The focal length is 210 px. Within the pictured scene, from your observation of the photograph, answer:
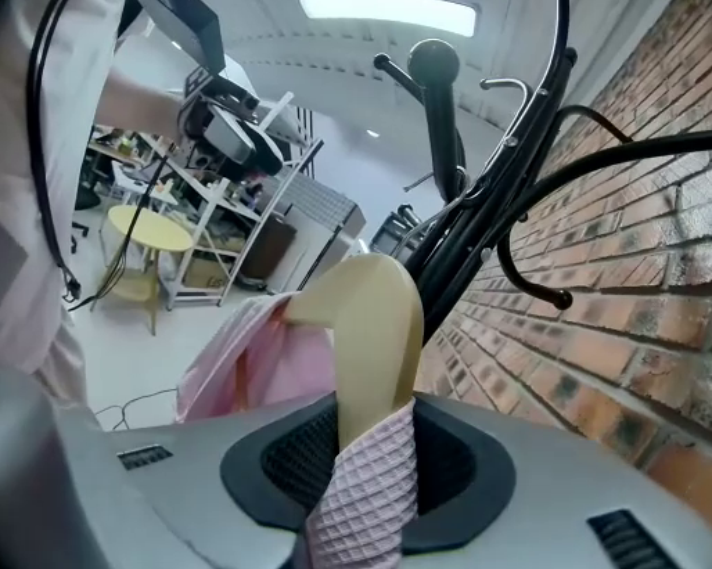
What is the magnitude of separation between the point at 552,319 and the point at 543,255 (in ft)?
0.93

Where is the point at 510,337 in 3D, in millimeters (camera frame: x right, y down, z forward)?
(373, 128, 424)

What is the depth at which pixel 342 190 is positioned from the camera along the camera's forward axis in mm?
4974

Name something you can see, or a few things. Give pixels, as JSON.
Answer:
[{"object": "hanger", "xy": [377, 326]}]

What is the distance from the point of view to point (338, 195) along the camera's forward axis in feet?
9.62

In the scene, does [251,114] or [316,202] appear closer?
[251,114]

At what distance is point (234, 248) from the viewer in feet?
6.66

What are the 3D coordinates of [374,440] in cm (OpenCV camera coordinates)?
(0.8, 7.4, 8.5)

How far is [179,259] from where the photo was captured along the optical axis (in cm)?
150.1

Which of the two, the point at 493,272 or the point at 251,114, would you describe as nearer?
the point at 251,114

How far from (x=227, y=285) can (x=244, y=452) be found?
2594 millimetres

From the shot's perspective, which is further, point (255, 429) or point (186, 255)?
point (186, 255)

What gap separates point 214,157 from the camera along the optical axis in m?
0.23

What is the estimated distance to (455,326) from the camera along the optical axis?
0.91 m

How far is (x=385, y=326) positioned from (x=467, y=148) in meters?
2.33

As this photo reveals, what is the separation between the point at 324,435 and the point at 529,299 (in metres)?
0.57

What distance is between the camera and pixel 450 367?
2.096ft

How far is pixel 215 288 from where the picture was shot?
213.4 cm
